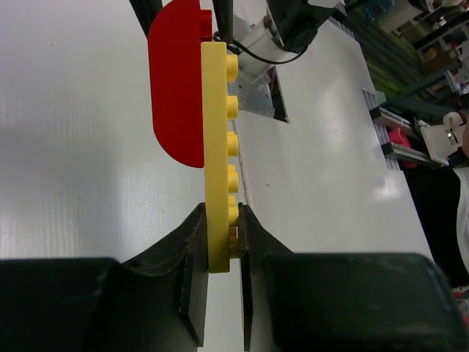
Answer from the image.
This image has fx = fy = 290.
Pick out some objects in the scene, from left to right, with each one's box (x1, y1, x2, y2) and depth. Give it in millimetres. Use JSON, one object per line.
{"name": "red plastic object", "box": [148, 0, 212, 168], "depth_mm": 106}
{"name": "red plastic object", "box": [388, 128, 417, 169], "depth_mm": 842}

